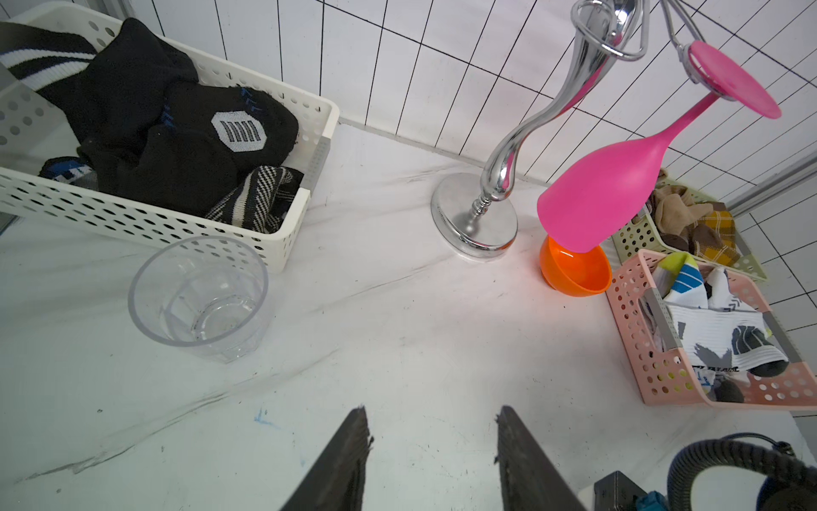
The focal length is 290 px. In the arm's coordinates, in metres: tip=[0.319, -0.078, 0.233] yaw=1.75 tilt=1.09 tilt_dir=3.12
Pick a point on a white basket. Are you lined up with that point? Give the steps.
White basket: at (106, 210)
Spot straight below the gripper: (338, 443)
Error right in the picture ≈ -0.220 m
Error up in the picture ≈ 0.151 m
Picture right, in the arm's axes = (cos(yaw), sin(yaw)) = (cos(1.75), sin(1.75)) = (-0.178, 0.984)
Picture up, in the arm's axes = (-sin(yaw), cos(yaw)) = (-0.984, -0.178)
Move = error right × picture right + error up × picture up = -0.220 × (-0.178, 0.984) + 0.151 × (-0.984, -0.178) = (-0.109, -0.243) m
Goal = tip + move = (0.319, -0.078) + (-0.109, -0.243) = (0.210, -0.321) m
Length of the move = √((-0.109)² + (-0.243)²) = 0.266 m
Lined up (within 0.02 m)? 0.266 ≥ 0.02, so no
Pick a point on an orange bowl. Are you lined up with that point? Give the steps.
Orange bowl: at (591, 274)
Spot straight below the gripper: (338, 443)
Error right in the picture ≈ 0.345 m
Error up in the picture ≈ 0.214 m
Picture right, in the arm's axes = (cos(yaw), sin(yaw)) = (cos(1.75), sin(1.75)) = (-0.178, 0.984)
Picture up, in the arm's axes = (-sin(yaw), cos(yaw)) = (-0.984, -0.178)
Move = error right × picture right + error up × picture up = 0.345 × (-0.178, 0.984) + 0.214 × (-0.984, -0.178) = (-0.272, 0.301) m
Goal = tip + move = (0.319, -0.078) + (-0.272, 0.301) = (0.047, 0.223) m
Length of the move = √((-0.272)² + 0.301²) = 0.406 m
Lined up (within 0.02 m)? 0.406 ≥ 0.02, so no
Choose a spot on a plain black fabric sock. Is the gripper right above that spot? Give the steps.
Plain black fabric sock: at (214, 110)
Spot straight below the gripper: (338, 443)
Error right in the picture ≈ -0.182 m
Error up in the picture ≈ 0.274 m
Picture right, in the arm's axes = (cos(yaw), sin(yaw)) = (cos(1.75), sin(1.75)) = (-0.178, 0.984)
Picture up, in the arm's axes = (-sin(yaw), cos(yaw)) = (-0.984, -0.178)
Move = error right × picture right + error up × picture up = -0.182 × (-0.178, 0.984) + 0.274 × (-0.984, -0.178) = (-0.237, -0.228) m
Goal = tip + move = (0.319, -0.078) + (-0.237, -0.228) = (0.082, -0.306) m
Length of the move = √((-0.237)² + (-0.228)²) = 0.329 m
Lined up (within 0.02 m)? 0.329 ≥ 0.02, so no
